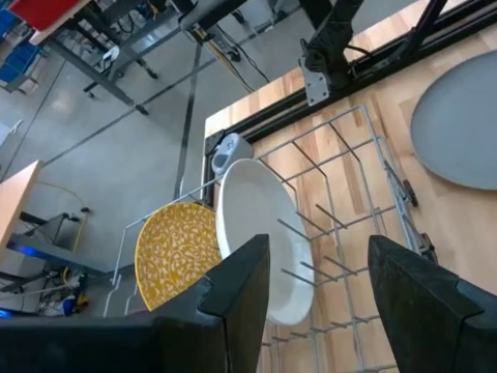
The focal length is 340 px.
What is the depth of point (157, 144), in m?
2.77
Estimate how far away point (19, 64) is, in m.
4.65
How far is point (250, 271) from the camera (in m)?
0.08
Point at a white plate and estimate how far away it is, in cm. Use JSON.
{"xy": [256, 202], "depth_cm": 46.9}
